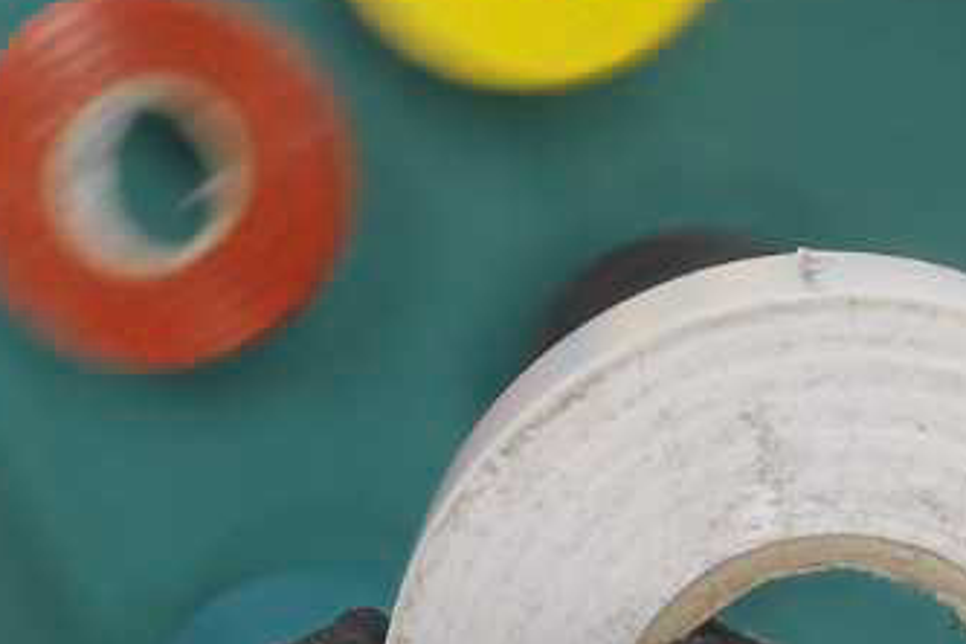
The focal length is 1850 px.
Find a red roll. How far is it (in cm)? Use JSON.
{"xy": [117, 53], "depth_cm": 35.7}
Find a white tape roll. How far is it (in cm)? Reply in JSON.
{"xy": [761, 419], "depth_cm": 13.3}
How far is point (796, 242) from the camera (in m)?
0.365
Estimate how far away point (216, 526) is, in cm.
38.7
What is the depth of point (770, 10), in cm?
36.0
